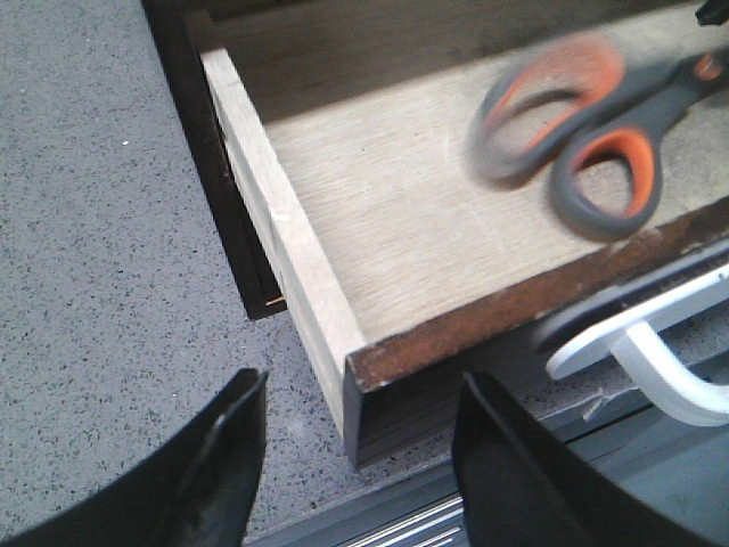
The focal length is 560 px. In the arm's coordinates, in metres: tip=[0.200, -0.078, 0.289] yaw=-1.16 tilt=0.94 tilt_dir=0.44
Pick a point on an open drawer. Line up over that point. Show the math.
Open drawer: pixel (299, 246)
Where the gripper would land: (363, 413)
Gap right in the image ≈ -0.018 m
Gap up in the image ≈ 0.049 m
Image right, in the arm's axes = (cos(yaw), sin(yaw)) = (cos(-1.16), sin(-1.16)) = (0.399, -0.917)
Image up, in the arm's axes = (-sin(yaw), cos(yaw)) = (0.917, 0.399)
Move = gap right × image right + gap up × image up = -0.018 × (0.399, -0.917) + 0.049 × (0.917, 0.399) = (0.038, 0.036) m
New position = tip + move = (0.200, -0.078) + (0.038, 0.036) = (0.238, -0.042) m
Length of the move = √(0.038² + 0.036²) = 0.052 m
Lined up to begin with (within 0.02 m)? 0.052 ≥ 0.02, so no
